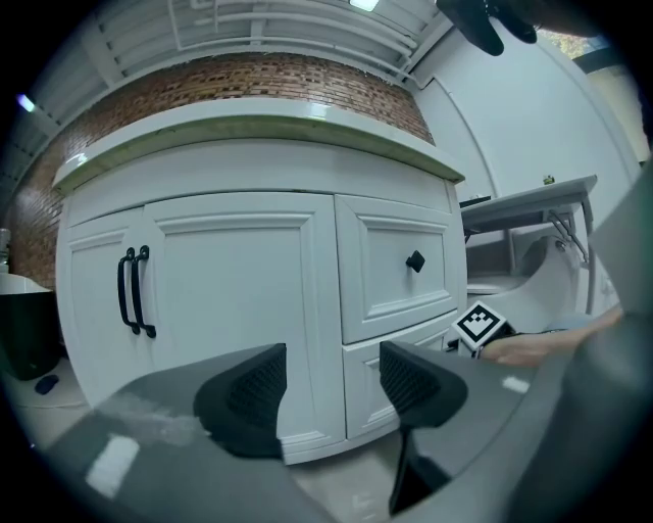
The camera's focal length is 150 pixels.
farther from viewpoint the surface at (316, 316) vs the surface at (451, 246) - The surface at (451, 246)
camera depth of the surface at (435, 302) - 26.2 cm
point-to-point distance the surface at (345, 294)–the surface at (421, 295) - 15.9 cm
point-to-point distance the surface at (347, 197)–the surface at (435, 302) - 25.6 cm
